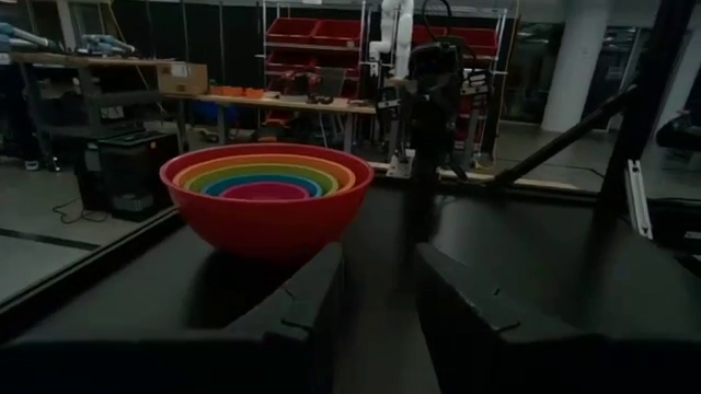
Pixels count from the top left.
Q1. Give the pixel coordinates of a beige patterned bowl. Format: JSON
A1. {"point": null}

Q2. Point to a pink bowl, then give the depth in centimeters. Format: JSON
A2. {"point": [265, 190], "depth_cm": 51.3}

